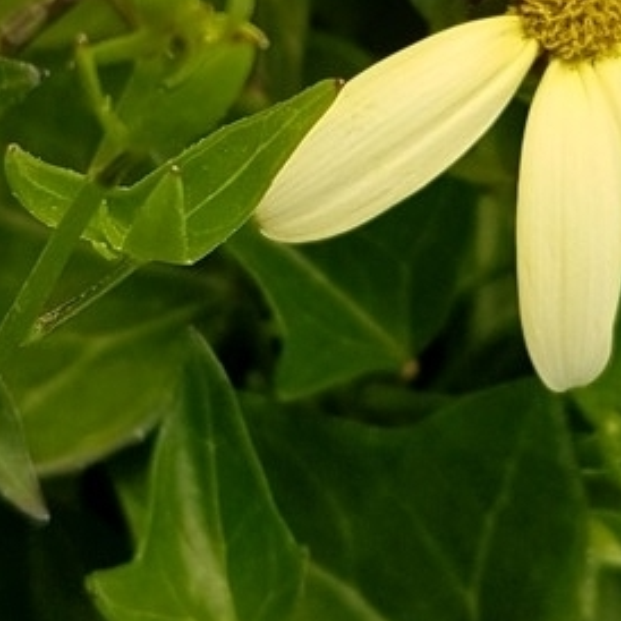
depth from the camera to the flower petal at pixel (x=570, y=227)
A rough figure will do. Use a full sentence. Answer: The camera sees the flower petal at pixel (x=570, y=227) at a depth of 194 millimetres.
